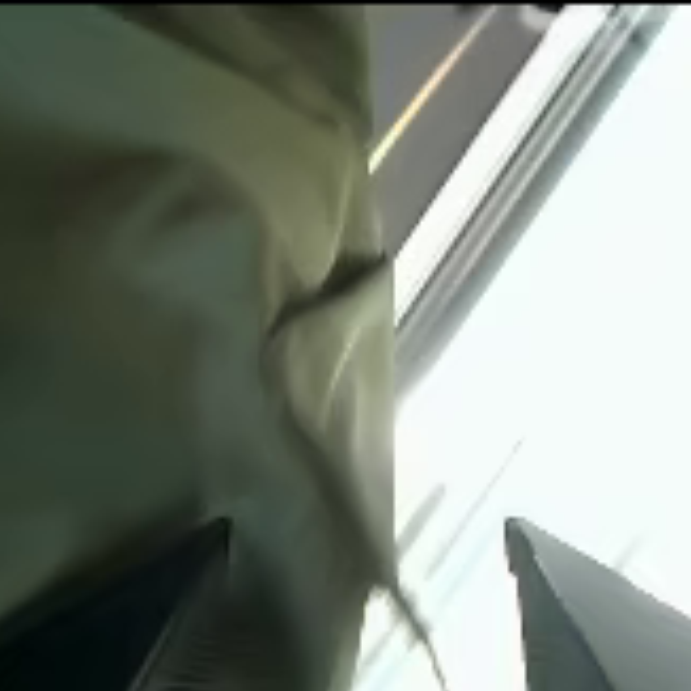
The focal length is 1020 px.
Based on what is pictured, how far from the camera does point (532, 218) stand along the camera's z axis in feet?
0.97

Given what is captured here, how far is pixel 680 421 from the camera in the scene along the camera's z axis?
1.135 feet

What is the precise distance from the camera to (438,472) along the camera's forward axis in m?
0.31

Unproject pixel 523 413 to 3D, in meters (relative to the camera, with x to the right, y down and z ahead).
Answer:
(0.055, 0.021, 0.316)

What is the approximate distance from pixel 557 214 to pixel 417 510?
0.10 metres

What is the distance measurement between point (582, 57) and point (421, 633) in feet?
0.61

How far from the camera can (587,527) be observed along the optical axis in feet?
1.14

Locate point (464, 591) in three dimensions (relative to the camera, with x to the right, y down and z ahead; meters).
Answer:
(0.039, 0.081, 0.333)

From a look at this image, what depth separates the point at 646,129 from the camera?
302mm

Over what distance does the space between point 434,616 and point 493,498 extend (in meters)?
0.04

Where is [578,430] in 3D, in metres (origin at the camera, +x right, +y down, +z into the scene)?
(0.075, 0.027, 0.327)

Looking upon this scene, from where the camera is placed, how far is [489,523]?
0.33m

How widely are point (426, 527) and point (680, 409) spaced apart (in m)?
0.10

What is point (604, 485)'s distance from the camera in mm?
342

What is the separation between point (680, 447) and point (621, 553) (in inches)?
1.70

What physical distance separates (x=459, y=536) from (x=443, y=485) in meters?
0.02

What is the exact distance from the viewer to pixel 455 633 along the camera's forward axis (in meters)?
0.34

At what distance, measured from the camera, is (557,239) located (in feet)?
0.99
